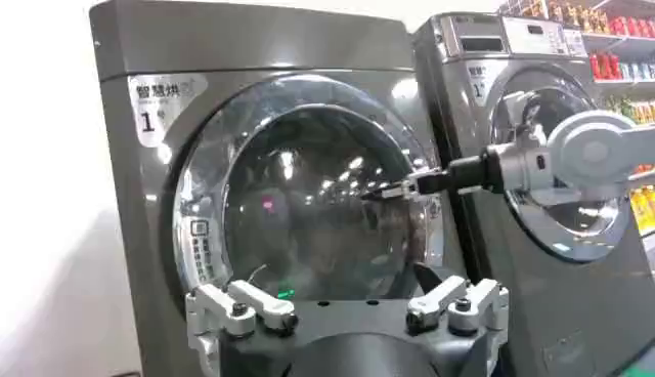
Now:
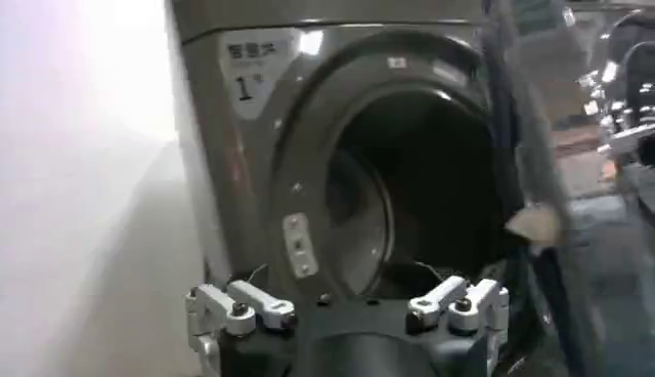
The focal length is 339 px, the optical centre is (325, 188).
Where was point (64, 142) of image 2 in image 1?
[35, 149]
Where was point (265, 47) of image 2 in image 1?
[170, 89]
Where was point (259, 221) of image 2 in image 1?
[150, 230]
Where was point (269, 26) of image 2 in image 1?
[175, 71]
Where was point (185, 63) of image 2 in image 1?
[104, 98]
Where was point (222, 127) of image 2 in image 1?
[128, 152]
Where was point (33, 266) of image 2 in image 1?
out of view
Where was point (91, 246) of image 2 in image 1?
[52, 245]
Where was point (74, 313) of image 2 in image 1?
[29, 307]
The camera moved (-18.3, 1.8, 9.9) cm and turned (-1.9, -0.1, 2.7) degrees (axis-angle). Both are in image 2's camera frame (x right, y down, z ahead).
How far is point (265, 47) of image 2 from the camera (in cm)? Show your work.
Same point in image 1: (170, 89)
Lens distortion: small
Without the rotation = (170, 89) rotated by (1.9, 0.1, -2.7) degrees = (164, 84)
Parallax in x = 164 - 265 = -101 px
Pixels from centre = 164 - 325 = -161 px
Depth = (focal length × move right - pixels from centre × move ahead) / parallax = (339 × (-18.3) - (-161) × 9.9) / (-101) = (-6203.7 - (-1593.9)) / (-101) = -4609.8 / (-101) = 45.6 cm
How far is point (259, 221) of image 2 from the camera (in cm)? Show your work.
Same point in image 1: (150, 230)
Lens distortion: small
Without the rotation = (150, 230) rotated by (1.9, 0.1, -2.7) degrees = (153, 227)
Parallax in x = 153 - 259 = -106 px
Pixels from centre = 153 - 325 = -172 px
Depth = (focal length × move right - pixels from centre × move ahead) / parallax = (339 × (-18.3) - (-172) × 9.9) / (-106) = (-6203.7 - (-1702.8)) / (-106) = -4500.9 / (-106) = 42.5 cm
